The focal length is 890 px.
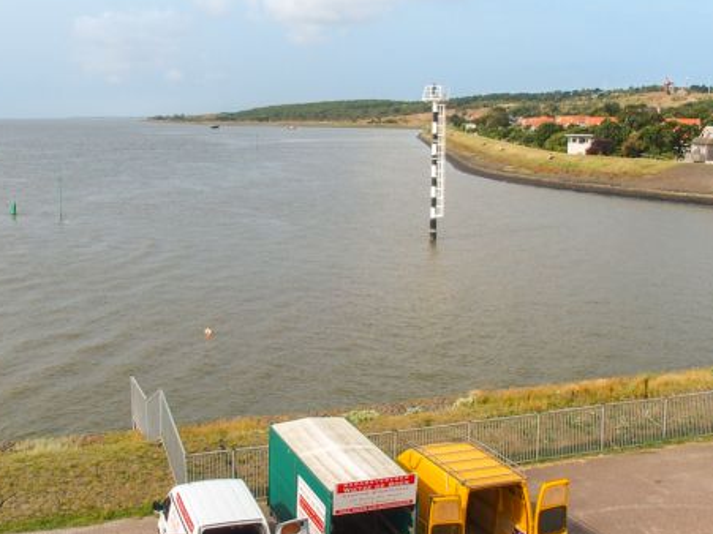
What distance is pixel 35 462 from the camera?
1686 cm

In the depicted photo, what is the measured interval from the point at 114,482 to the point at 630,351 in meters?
21.5

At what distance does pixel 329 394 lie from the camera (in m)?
26.0

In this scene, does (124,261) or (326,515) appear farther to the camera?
(124,261)

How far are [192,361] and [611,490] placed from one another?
16111mm

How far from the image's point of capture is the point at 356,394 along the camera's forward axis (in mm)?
26143

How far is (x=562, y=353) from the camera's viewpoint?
103ft

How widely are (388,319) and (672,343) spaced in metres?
10.6

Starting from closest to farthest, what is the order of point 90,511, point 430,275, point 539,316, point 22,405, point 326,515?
point 326,515 < point 90,511 < point 22,405 < point 539,316 < point 430,275

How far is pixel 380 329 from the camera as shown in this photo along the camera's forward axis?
33.8 meters

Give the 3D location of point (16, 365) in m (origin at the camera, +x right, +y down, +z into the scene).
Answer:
(-10.86, 3.16, 27.72)

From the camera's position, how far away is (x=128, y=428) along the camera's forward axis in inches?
898

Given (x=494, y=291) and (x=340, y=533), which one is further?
(x=494, y=291)

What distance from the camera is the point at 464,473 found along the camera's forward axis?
1289 cm

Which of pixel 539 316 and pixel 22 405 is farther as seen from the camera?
pixel 539 316

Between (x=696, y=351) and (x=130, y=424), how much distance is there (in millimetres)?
20294

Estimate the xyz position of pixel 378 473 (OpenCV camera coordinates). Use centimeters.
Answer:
(30, 282, 1209)

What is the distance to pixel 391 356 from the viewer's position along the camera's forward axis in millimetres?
30128

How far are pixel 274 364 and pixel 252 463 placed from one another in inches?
486

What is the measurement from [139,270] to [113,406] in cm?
2058

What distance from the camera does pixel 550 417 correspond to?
18.4 m

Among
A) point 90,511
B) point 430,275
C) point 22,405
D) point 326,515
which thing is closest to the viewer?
point 326,515

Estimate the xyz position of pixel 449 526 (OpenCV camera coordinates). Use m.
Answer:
(1.26, 3.53, 12.03)
